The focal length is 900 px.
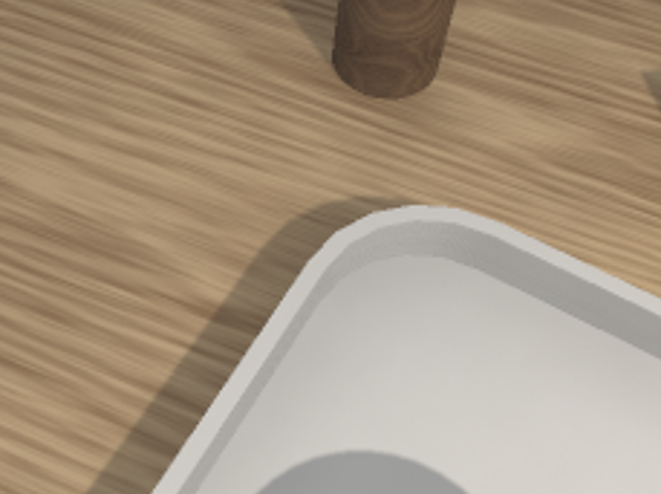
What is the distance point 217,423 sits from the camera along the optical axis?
0.29 metres

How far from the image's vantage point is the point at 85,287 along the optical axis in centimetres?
34.3

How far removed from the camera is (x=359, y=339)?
1.110ft

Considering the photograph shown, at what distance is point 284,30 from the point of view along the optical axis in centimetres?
42.6

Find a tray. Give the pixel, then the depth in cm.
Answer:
(477, 452), 31.9 cm

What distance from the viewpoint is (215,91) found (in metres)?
0.40

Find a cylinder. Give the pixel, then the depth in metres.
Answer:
[396,7], 0.362 metres

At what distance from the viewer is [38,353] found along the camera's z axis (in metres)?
0.33
